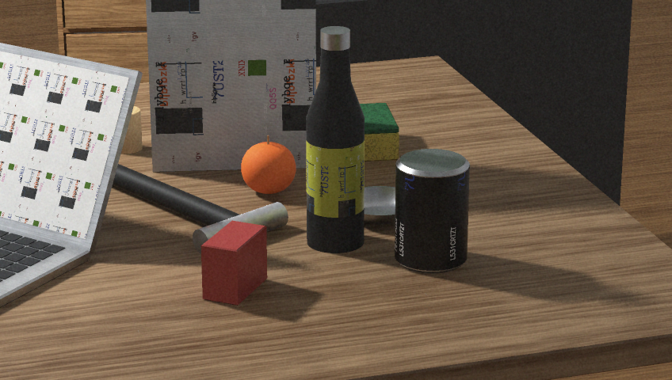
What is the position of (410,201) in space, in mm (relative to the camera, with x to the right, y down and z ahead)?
(74, 11, 1819)

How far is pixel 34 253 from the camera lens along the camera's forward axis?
1861mm

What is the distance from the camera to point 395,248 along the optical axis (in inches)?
73.51

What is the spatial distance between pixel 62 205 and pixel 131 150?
28.1 centimetres

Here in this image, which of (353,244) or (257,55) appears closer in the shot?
(353,244)

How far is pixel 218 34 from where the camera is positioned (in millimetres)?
2057

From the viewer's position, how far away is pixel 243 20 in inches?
80.82

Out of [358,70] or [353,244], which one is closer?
[353,244]

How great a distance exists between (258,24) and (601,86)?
1382mm

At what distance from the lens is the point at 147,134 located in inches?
87.83

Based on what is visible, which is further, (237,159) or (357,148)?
(237,159)

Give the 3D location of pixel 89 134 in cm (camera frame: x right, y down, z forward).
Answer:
(-25.5, -5.7, 189.5)

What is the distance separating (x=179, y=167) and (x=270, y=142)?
0.434 feet

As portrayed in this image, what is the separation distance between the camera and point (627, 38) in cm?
329.7

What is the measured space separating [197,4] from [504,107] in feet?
4.308

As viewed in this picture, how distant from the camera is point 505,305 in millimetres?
1773

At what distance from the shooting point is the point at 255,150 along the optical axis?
2027 millimetres
